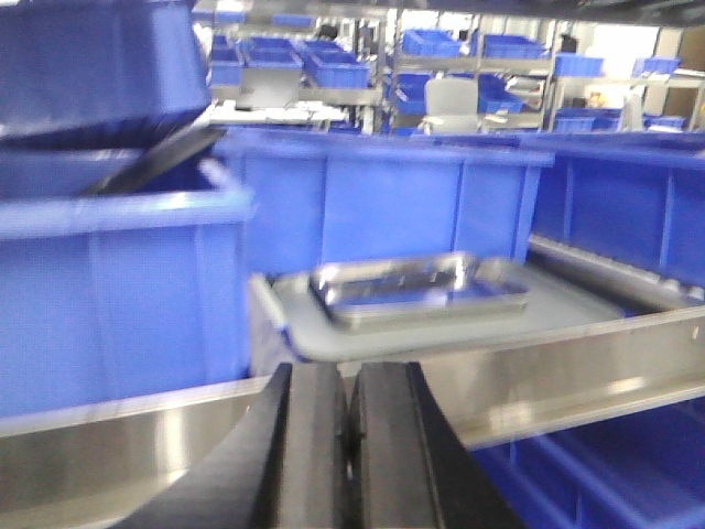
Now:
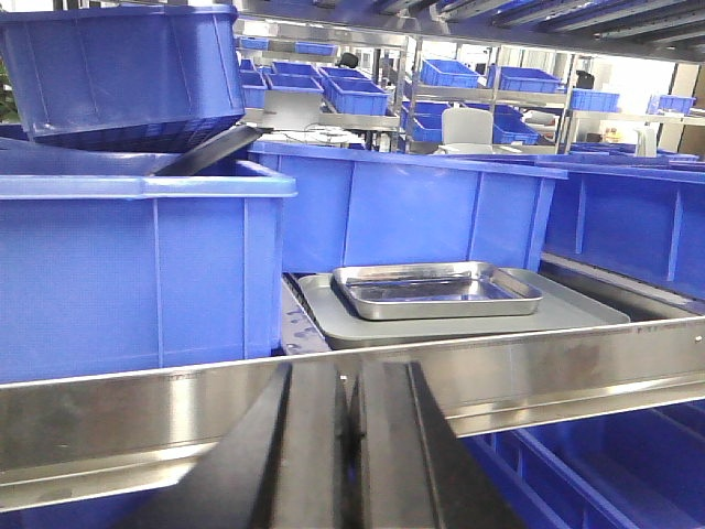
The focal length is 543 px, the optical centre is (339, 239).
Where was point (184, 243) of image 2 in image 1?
[130, 273]
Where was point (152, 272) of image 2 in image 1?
[96, 308]
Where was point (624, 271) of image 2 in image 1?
[614, 257]
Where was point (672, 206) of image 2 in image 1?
[663, 191]
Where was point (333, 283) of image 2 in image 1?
[309, 288]
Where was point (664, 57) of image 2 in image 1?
[649, 24]
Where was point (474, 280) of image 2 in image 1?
[459, 275]
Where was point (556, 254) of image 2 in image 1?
[545, 235]
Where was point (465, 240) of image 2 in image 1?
[449, 231]
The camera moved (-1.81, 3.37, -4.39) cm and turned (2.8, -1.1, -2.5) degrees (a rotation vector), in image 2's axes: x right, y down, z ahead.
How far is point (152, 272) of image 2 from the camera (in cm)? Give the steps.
Same point in image 1: (96, 308)
Lens distortion: small
With the camera's turn undone = (96, 308) rotated by (-2.8, 1.1, 2.5) degrees = (103, 324)
Disparity in y = 324 - 272 = 52 px
Pixels from centre = 324 - 239 = 85 px
Depth = (focal length × move down - pixels from centre × move ahead) / disparity = (543 × 3.37 - 85 × (-4.39)) / 52 = (1829.91 - (-373.15)) / 52 = 2203.06 / 52 = 42.4 cm
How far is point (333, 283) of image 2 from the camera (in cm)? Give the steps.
Same point in image 1: (309, 288)
Lens distortion: small
With the camera's turn undone = (309, 288) rotated by (-2.8, 1.1, 2.5) degrees = (317, 314)
Disparity in y = 314 - 283 = 31 px
Pixels from centre = 314 - 239 = 75 px
Depth = (focal length × move down - pixels from centre × move ahead) / disparity = (543 × 3.37 - 75 × (-4.39)) / 31 = (1829.91 - (-329.25)) / 31 = 2159.16 / 31 = 69.7 cm
